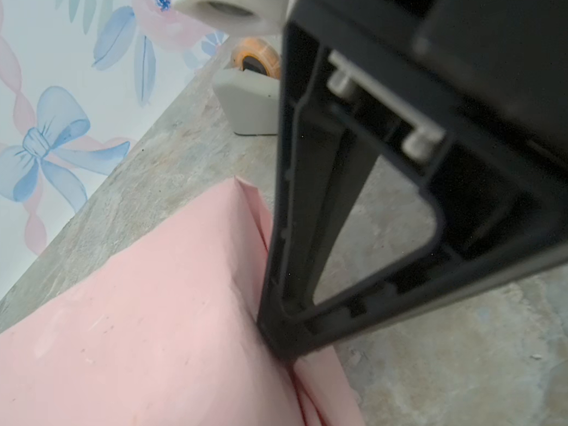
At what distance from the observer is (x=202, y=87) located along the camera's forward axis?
0.485 metres

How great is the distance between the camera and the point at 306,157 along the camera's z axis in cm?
9.0

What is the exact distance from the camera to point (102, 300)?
14.8 centimetres

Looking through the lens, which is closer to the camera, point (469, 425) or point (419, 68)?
point (419, 68)

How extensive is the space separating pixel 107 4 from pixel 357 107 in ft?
1.707

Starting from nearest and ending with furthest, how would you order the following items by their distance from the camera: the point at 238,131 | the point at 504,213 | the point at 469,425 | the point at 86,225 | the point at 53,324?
the point at 504,213, the point at 469,425, the point at 53,324, the point at 238,131, the point at 86,225

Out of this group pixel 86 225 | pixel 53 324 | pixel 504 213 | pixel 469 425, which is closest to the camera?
pixel 504 213

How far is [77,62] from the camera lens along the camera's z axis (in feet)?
1.513

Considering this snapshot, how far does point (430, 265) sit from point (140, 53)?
54.5 centimetres

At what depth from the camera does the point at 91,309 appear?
0.149 m

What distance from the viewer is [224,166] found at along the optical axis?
33.5 cm

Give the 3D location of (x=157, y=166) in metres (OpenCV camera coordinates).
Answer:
(-0.144, -0.047, 0.403)

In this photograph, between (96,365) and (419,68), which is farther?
(96,365)

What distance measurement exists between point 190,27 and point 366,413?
559 millimetres

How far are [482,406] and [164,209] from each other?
28.4 cm

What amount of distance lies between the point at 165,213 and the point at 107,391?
232mm

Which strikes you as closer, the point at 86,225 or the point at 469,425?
the point at 469,425

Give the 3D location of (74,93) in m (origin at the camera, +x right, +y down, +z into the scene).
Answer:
(-0.271, -0.141, 0.461)

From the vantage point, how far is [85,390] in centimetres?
11.7

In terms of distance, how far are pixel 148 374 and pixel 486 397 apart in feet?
0.390

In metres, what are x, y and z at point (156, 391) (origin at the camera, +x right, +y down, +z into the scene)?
(-0.038, 0.050, 0.100)

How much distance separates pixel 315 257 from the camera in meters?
0.105

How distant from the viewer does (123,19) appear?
0.497 metres
